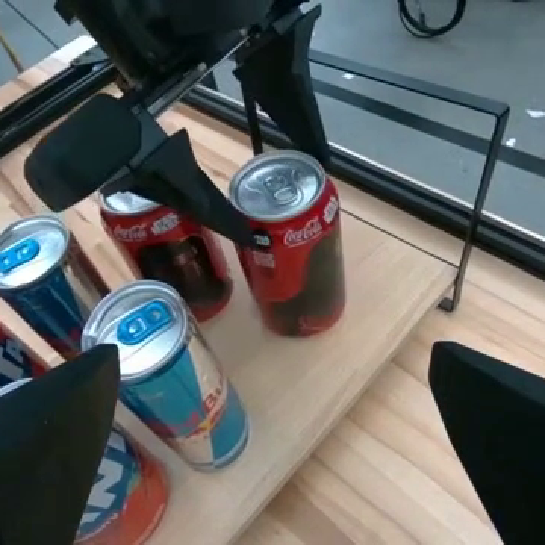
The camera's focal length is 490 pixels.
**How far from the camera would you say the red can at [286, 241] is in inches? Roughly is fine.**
roughly 11 inches

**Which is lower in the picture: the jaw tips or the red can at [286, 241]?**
the jaw tips

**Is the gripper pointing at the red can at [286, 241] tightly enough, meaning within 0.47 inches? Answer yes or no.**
no

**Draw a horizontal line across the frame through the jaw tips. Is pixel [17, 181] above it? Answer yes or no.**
yes

